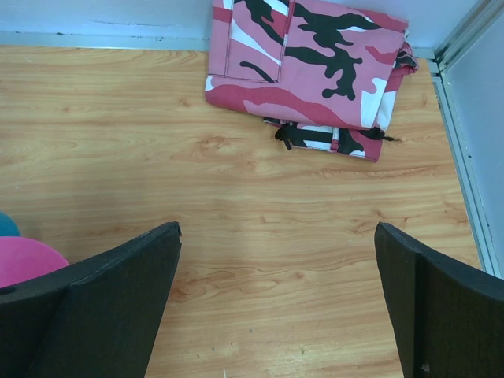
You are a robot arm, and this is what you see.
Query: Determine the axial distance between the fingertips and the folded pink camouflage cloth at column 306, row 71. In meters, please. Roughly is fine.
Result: 0.31 meters
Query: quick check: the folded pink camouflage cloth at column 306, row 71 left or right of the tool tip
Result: Right
